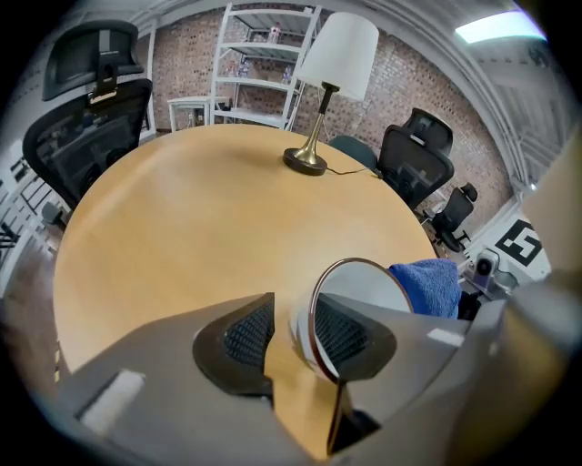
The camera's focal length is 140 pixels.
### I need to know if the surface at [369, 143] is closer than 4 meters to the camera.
yes

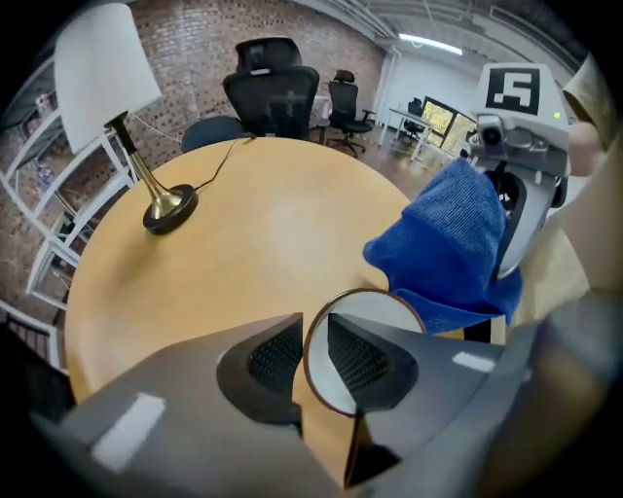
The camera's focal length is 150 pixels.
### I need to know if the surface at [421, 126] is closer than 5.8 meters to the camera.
yes

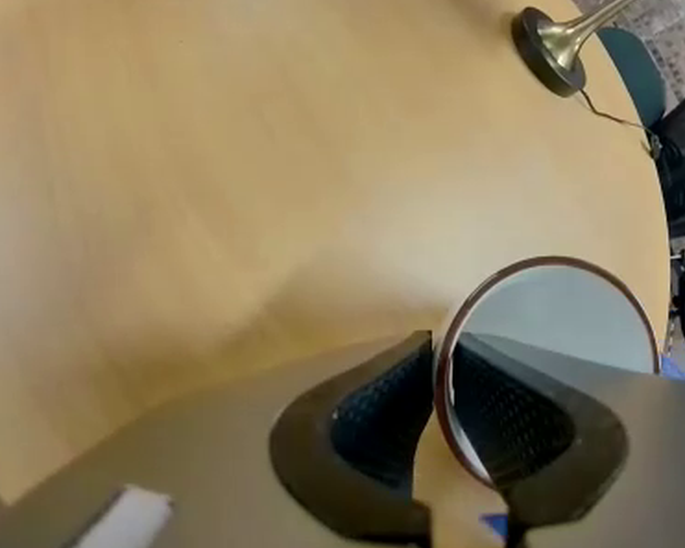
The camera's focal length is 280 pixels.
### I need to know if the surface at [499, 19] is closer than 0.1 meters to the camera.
no

